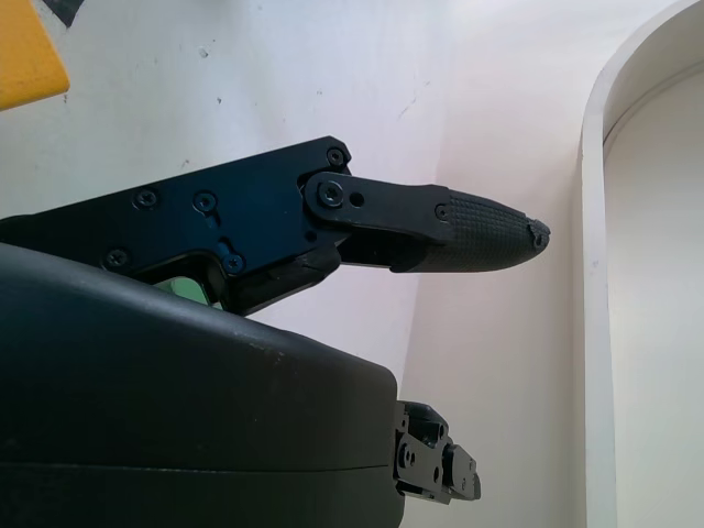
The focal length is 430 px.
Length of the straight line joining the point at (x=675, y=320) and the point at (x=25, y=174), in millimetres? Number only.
811
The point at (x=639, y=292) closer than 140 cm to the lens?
Yes.
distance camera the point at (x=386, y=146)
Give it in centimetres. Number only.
52.7
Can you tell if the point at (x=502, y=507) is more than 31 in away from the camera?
No.
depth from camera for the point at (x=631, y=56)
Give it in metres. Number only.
0.774
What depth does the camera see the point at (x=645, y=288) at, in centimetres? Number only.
70.4
